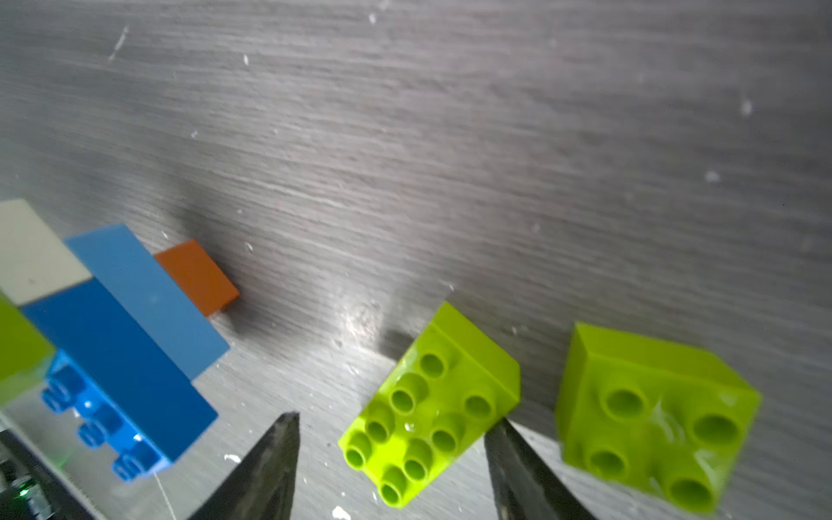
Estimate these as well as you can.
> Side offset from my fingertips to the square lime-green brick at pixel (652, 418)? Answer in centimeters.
5.4 right
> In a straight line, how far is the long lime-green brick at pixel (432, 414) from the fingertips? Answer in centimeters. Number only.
0.8
